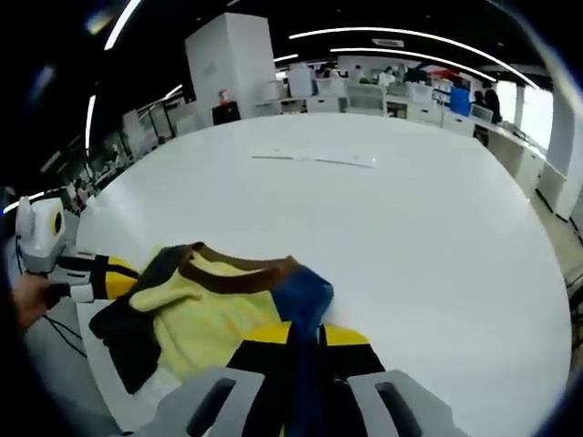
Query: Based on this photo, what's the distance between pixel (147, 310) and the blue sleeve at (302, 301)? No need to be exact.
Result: 17cm
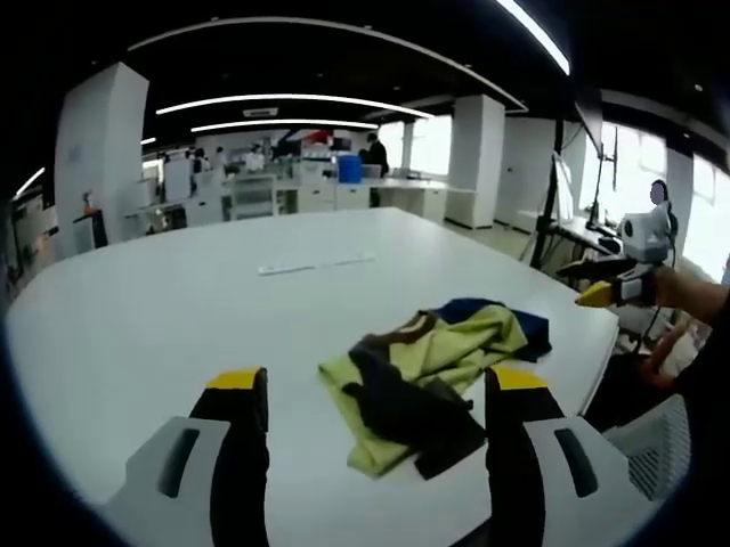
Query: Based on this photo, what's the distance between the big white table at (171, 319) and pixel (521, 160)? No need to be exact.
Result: 545cm
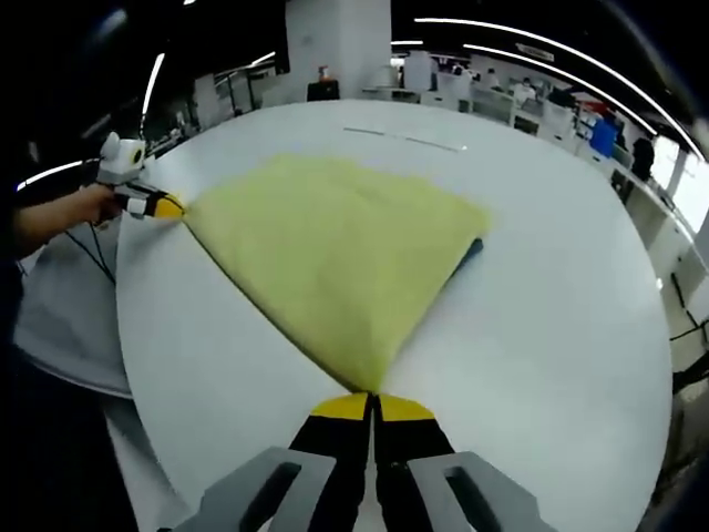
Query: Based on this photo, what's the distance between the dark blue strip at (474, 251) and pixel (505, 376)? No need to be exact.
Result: 11cm
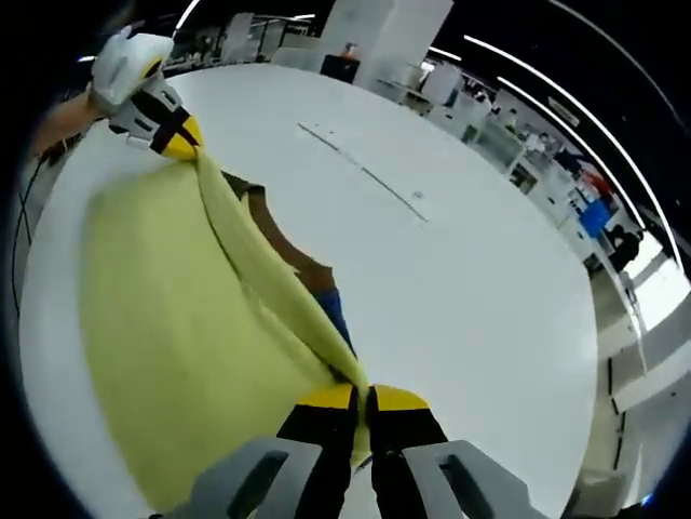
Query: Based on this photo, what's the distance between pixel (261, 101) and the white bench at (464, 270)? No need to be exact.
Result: 57cm
